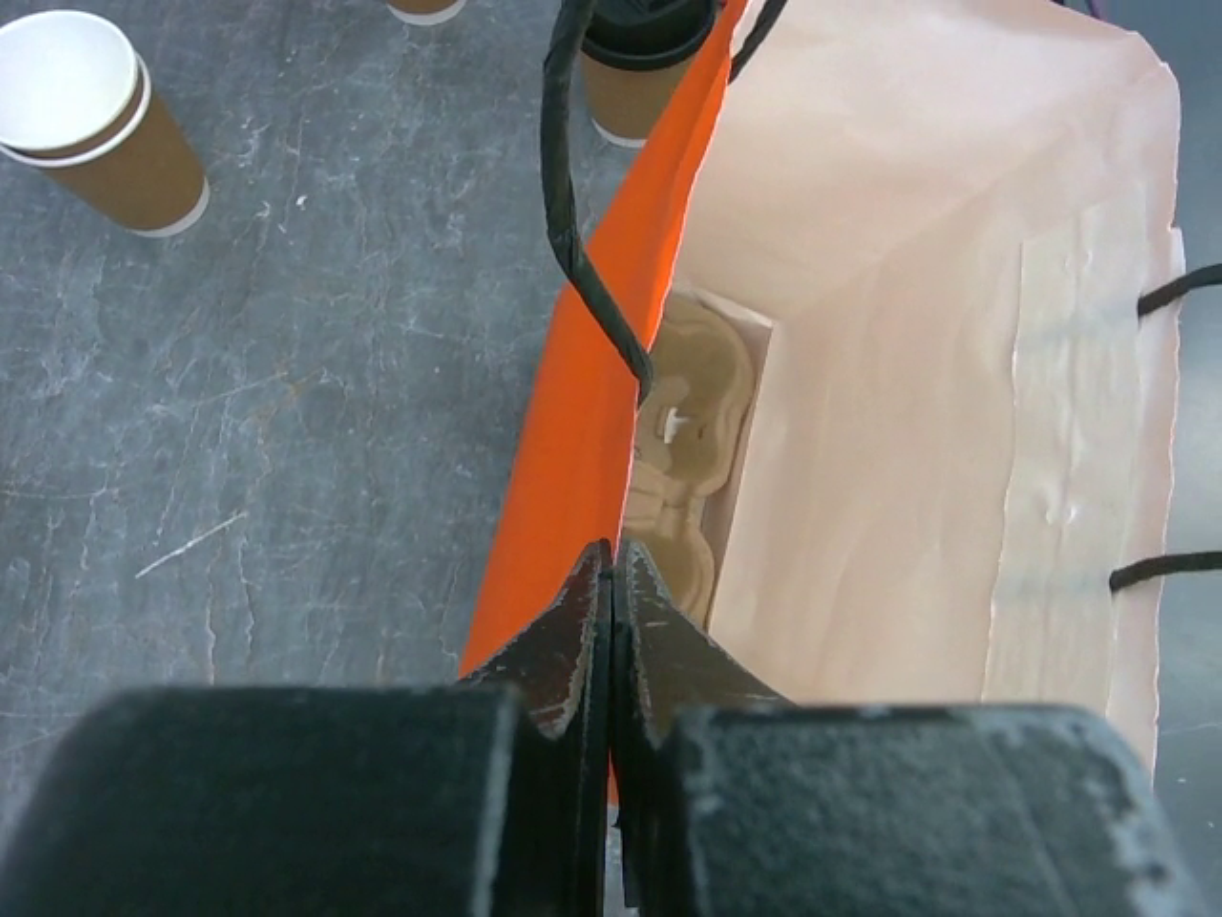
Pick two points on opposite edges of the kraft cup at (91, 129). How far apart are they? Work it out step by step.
Real size: about 7.6 cm
Opposite edges: (28, 165), (156, 93)
Apparent size = sqrt((156 - 28)^2 + (165 - 93)^2) = 147 px
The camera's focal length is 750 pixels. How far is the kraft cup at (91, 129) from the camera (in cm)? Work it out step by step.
Distance = focal length * real size / apparent size = 750 * 7.6 / 147 = 38.8 cm
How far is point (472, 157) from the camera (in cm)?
50.4
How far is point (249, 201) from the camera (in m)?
0.492
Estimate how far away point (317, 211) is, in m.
0.491
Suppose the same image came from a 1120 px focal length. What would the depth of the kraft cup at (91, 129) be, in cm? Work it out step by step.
Distance = focal length * real size / apparent size = 1120 * 7.6 / 147 = 57.9 cm
